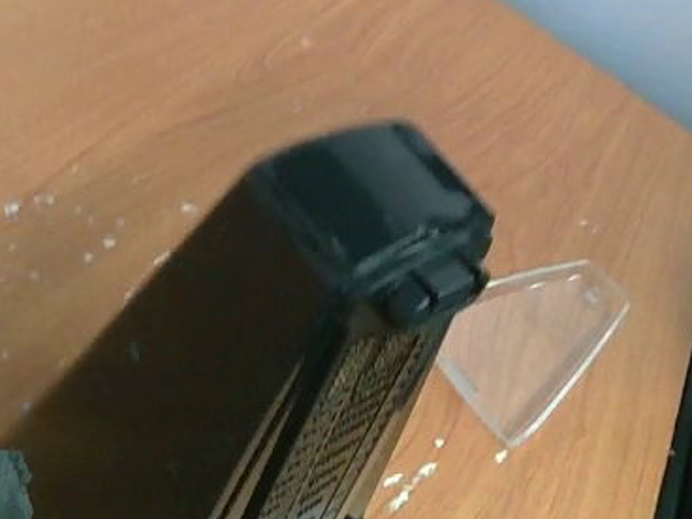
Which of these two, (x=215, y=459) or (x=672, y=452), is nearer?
(x=215, y=459)

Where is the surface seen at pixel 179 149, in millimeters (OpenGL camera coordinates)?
(-87, 58, -387)

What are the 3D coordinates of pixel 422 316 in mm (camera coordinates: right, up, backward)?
(11, -8, -109)

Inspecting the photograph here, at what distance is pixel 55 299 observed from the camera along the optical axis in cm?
30.5

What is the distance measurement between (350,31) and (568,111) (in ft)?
0.613

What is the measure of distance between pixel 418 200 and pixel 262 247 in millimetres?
25

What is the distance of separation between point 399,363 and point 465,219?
0.107 feet

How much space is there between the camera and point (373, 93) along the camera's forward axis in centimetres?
48.7

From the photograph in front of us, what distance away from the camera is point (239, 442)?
0.119m

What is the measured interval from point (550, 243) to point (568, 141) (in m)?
0.123

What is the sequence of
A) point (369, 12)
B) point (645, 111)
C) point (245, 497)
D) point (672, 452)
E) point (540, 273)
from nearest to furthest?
point (245, 497) < point (672, 452) < point (540, 273) < point (369, 12) < point (645, 111)

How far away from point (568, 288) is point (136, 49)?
29.0cm

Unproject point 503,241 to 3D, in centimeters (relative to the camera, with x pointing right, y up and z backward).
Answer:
(9.5, 1.1, -44.2)

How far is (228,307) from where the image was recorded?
0.376ft

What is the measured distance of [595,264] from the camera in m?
0.460

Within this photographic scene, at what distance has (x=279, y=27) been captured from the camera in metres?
0.494

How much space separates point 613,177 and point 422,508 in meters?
0.328

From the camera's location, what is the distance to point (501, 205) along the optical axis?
46.3 centimetres

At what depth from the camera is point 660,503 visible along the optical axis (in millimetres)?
362

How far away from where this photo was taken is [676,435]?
0.396m

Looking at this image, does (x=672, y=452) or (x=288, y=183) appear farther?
(x=672, y=452)

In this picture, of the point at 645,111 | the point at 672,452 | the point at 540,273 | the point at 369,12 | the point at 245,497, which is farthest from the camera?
the point at 645,111

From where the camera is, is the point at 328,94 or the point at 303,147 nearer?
the point at 303,147
